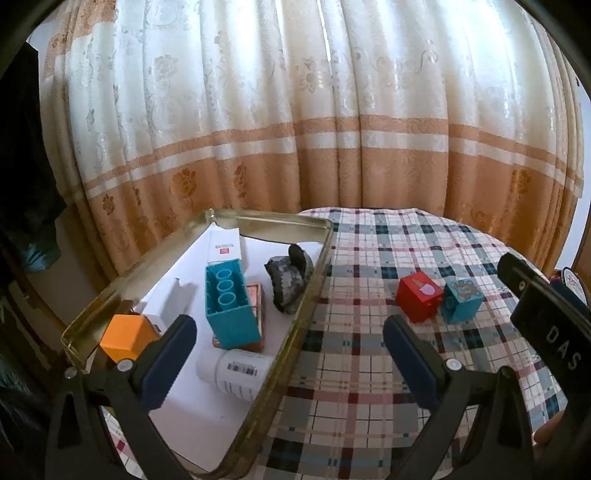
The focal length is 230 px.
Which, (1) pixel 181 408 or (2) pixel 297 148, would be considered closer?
(1) pixel 181 408

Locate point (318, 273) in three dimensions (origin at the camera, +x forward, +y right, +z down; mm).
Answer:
(212, 28, 19)

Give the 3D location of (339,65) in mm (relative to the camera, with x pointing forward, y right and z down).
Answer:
(312, 96, -358)

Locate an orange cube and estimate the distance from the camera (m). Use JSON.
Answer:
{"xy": [126, 338], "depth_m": 0.138}

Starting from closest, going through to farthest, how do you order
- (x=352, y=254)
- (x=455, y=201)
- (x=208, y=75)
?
(x=352, y=254) < (x=208, y=75) < (x=455, y=201)

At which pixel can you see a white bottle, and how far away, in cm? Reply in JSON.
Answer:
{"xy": [240, 371], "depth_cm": 12.4}

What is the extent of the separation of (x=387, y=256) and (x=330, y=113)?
0.977ft

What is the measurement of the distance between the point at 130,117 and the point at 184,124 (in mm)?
194

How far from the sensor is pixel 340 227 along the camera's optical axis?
358 mm

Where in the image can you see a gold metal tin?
(307, 307)

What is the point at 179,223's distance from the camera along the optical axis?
575 millimetres

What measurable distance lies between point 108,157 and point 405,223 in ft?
2.94

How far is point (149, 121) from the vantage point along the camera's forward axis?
0.42 metres

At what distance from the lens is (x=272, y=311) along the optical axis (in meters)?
0.21

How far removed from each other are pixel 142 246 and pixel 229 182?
525 mm

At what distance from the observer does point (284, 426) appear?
0.418 feet

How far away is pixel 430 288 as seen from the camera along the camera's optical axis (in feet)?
0.61

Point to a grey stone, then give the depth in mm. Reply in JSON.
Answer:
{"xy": [290, 280], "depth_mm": 207}

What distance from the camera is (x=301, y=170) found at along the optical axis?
46.7cm

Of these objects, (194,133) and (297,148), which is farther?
(194,133)

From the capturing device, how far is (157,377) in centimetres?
6.3

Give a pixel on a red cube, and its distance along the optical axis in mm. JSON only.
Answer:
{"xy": [419, 297], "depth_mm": 178}
